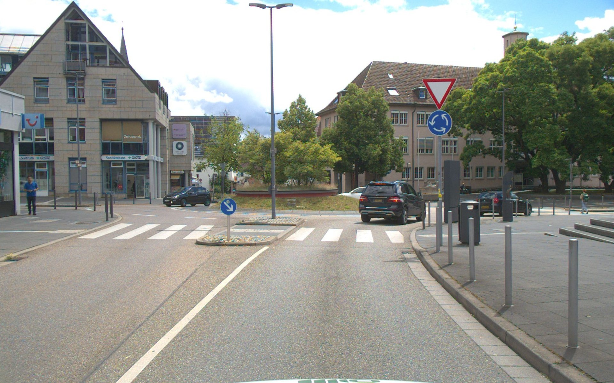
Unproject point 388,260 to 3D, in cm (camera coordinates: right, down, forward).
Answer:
(161, 144, 1084)

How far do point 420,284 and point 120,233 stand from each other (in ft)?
36.7

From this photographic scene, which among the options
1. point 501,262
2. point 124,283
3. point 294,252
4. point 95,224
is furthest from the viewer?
point 95,224

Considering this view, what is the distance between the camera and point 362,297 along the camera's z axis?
7.28 m

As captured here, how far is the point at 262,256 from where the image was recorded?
36.3 ft

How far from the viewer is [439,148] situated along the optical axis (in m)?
69.6

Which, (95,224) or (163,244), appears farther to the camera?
(95,224)

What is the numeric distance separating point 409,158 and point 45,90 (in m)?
43.1

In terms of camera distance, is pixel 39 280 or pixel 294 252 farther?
pixel 294 252

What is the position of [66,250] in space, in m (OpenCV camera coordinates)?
(-5.92, 1.43, 12.46)

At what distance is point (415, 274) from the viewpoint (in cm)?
932

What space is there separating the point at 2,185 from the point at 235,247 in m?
15.3

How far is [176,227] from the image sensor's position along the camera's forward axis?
18367mm

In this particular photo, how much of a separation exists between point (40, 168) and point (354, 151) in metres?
30.7

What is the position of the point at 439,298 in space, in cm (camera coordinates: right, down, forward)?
(179, 148, 726)

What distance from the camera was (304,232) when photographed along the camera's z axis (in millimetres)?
16739

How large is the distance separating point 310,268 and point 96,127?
41782mm

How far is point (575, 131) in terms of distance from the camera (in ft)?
166

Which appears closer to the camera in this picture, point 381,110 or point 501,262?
point 501,262

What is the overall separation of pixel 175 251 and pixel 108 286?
376 centimetres

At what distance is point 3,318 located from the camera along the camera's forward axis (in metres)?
6.21

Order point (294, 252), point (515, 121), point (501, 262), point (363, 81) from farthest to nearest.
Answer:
point (363, 81) → point (515, 121) → point (294, 252) → point (501, 262)

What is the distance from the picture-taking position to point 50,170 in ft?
153
